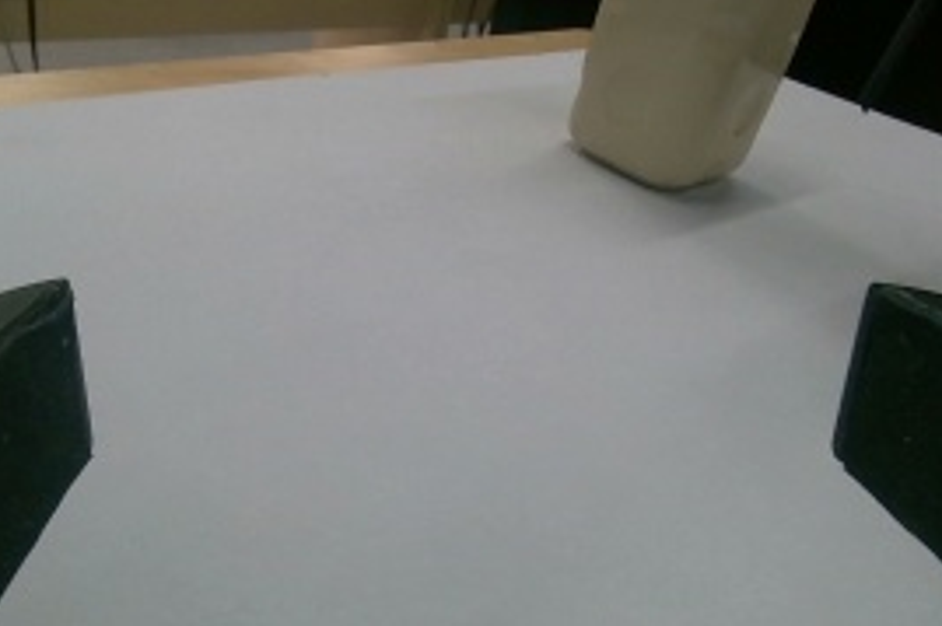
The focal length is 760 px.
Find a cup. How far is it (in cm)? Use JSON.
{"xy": [688, 71], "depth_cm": 36.0}
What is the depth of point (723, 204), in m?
0.399
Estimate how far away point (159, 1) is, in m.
1.571
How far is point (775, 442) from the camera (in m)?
0.246
